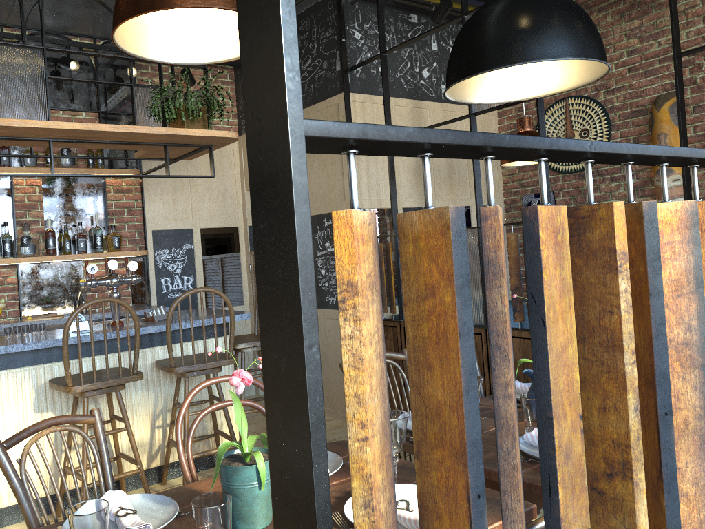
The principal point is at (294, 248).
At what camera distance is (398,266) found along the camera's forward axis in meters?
4.18

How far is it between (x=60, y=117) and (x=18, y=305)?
158 cm

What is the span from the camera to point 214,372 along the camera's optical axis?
3.55 m

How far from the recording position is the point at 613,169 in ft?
15.3

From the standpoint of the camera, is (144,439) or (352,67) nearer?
(144,439)

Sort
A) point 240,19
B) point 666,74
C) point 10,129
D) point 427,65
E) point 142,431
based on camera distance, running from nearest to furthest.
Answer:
point 240,19, point 10,129, point 142,431, point 666,74, point 427,65

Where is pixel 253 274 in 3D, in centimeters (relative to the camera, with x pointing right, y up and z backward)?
(-40, -25, -586)

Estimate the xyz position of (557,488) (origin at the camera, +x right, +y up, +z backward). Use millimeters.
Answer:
(219, -199, -505)

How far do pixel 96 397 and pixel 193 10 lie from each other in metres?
2.63

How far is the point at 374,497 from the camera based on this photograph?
0.38 meters

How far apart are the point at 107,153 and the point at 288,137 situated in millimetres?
5208

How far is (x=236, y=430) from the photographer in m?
4.06

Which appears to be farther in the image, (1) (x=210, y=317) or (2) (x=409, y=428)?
(1) (x=210, y=317)

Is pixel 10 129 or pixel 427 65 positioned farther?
pixel 427 65

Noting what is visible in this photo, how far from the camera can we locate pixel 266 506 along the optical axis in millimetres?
1388

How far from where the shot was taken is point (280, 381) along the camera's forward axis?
0.38m

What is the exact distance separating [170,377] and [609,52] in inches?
158

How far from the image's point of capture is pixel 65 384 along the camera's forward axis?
3.17 meters

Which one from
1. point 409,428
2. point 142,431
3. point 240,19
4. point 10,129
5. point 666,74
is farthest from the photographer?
point 666,74

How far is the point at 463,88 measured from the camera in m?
2.26

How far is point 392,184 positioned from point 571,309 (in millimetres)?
3702

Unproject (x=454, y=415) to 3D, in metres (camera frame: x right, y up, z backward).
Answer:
(0.11, -0.12, -0.43)

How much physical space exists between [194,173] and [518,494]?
541 cm
